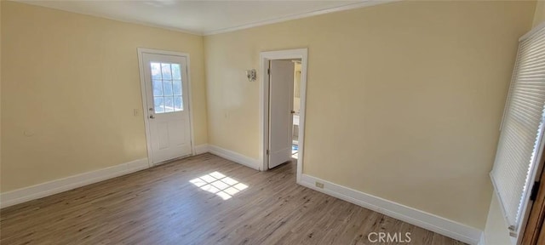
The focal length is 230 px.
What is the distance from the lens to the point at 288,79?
412 cm

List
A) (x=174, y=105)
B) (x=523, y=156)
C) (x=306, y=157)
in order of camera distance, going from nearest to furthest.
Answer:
1. (x=523, y=156)
2. (x=306, y=157)
3. (x=174, y=105)

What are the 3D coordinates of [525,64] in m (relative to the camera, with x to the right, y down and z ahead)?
(1.84, -0.42, 1.67)

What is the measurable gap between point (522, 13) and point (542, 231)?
5.89ft

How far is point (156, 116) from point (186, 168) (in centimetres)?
109

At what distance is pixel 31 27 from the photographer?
9.21ft

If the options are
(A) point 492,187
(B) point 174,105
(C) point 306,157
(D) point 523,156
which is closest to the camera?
(D) point 523,156

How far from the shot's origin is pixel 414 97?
2436 millimetres

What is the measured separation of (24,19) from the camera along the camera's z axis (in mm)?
2746

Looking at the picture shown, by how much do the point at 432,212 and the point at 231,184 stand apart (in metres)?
2.62

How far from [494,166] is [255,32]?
338 cm

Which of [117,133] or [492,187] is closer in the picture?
[492,187]

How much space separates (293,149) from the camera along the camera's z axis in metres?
5.40

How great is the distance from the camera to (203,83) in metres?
4.81

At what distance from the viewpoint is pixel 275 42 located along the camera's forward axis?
350cm

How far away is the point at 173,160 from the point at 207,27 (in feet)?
8.54

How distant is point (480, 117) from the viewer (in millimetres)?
2137

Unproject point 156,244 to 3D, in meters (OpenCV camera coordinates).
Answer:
(-1.15, 1.20, 2.26)

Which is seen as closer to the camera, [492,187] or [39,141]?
[492,187]

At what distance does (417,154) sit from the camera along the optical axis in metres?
2.51

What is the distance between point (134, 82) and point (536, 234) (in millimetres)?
4641

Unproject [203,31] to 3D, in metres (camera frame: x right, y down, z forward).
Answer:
(-1.34, -1.76, 4.41)

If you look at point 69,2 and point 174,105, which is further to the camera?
point 174,105
